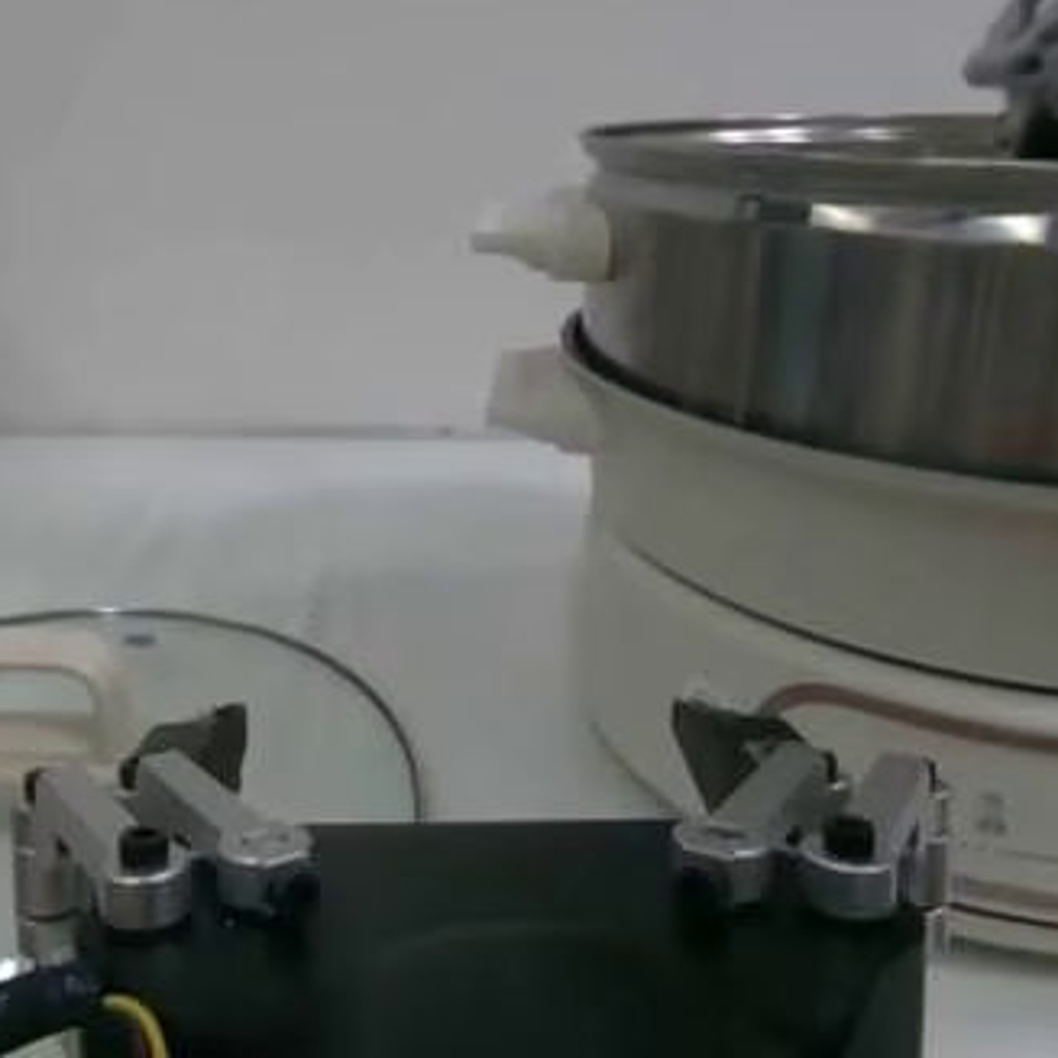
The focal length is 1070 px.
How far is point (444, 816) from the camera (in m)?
0.37
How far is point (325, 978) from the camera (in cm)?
13.7
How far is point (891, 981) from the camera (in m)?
0.14
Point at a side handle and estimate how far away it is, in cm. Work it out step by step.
Pixel: (545, 237)
Endpoints: (470, 234), (613, 234)
Size in pixels = 613 − 470 = 143 px
Physical size ≈ 4.6 cm
Distance = focal length × physical size ÷ size in pixels = 1070 × 4.6 ÷ 143 = 34.4 cm
